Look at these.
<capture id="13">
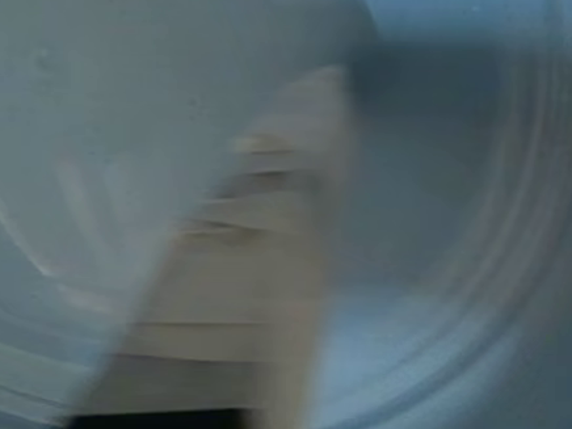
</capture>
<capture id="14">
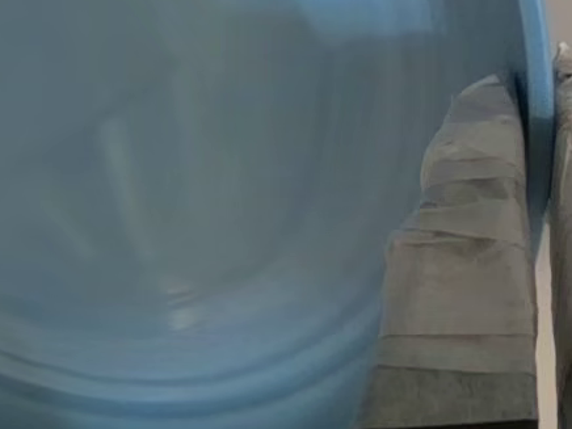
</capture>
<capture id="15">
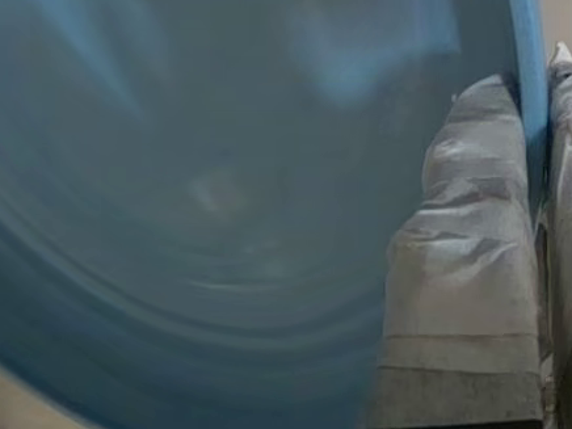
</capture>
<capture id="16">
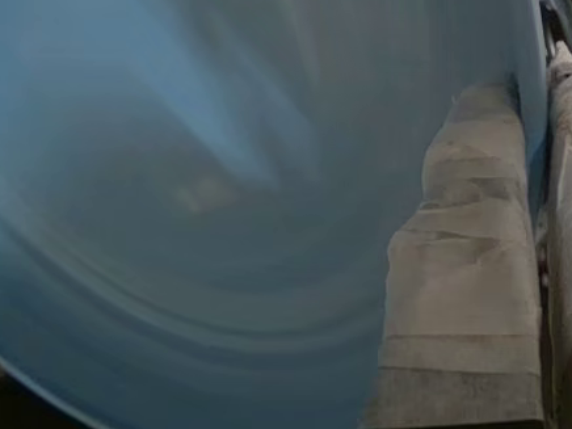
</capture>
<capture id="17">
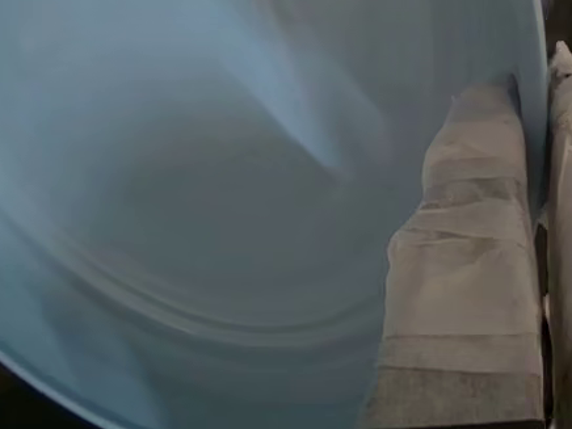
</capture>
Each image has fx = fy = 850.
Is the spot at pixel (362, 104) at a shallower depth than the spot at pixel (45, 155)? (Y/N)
Y.

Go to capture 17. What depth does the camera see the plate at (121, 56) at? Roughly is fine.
8 inches.

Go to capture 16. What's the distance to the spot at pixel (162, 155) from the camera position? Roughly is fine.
8 inches.

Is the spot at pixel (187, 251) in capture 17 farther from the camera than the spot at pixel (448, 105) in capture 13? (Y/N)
Y.

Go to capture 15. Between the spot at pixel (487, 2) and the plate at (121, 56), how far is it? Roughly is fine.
4 inches.

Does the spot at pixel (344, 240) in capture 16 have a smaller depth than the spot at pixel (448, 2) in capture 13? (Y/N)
N.

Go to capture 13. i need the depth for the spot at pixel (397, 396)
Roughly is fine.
6 inches.

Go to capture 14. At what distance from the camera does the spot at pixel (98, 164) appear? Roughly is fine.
8 inches.

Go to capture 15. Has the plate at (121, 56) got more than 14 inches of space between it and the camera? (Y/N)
N.

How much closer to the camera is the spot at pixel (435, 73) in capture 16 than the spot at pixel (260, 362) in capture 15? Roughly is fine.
2 inches.

